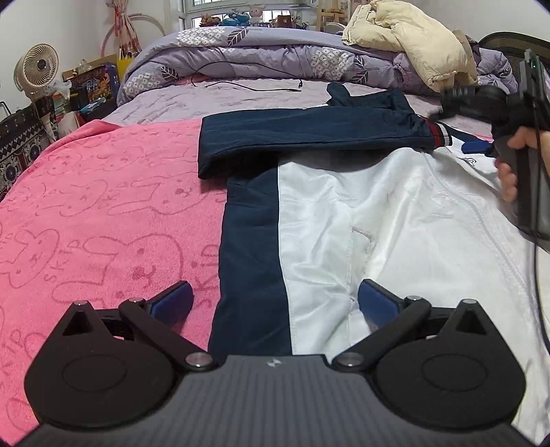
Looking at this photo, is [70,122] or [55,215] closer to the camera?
[55,215]

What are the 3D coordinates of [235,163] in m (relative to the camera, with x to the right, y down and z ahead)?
(-0.040, -0.058, 0.242)

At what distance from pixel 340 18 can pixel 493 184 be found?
7.228ft

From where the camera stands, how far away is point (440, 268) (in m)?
0.124

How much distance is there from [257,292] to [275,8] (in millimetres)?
3046

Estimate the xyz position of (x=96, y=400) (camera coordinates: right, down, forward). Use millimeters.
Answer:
(-40, 39, 36)

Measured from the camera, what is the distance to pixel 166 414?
39 mm

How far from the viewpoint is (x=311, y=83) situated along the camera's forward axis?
2.492 ft

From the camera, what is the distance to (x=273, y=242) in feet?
0.522

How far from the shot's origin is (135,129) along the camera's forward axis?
42.3cm

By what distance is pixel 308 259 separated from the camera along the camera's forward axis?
0.458ft

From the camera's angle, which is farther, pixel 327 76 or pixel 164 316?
pixel 327 76

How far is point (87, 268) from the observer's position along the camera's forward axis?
150 mm

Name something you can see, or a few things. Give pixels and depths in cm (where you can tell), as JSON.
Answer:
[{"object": "pink towel", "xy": [103, 213], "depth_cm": 20.5}, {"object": "cream padded coat", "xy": [413, 38], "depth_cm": 63.3}, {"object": "rolled lilac quilt", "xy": [275, 55], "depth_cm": 75.7}, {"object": "black cable", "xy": [248, 88]}, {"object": "fan", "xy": [36, 67]}, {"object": "red-and-white striped cuff", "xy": [437, 135], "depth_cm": 25.1}]

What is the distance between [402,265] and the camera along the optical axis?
5.25 inches

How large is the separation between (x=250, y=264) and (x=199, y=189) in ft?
0.386

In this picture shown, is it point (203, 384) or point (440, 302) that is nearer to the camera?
point (203, 384)

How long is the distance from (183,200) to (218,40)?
83.6 centimetres
